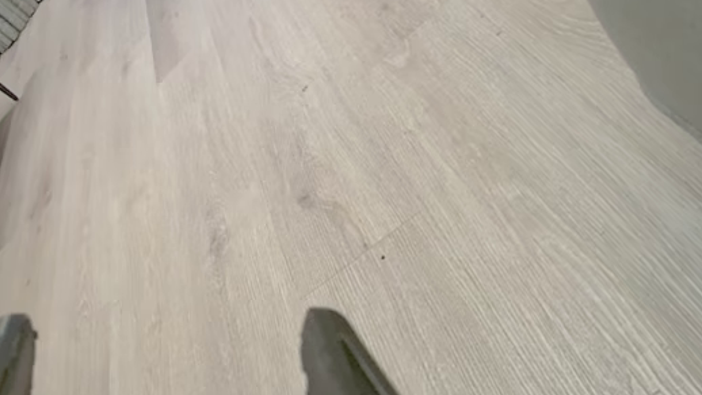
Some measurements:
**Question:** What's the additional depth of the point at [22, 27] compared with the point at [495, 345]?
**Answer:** The gap is 288.2 cm.

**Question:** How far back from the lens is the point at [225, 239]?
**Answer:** Its depth is about 106.4 cm.

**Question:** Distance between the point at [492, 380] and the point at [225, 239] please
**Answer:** Roughly 52.0 cm in a straight line.

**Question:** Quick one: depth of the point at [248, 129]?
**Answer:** Looks like 121.6 cm.

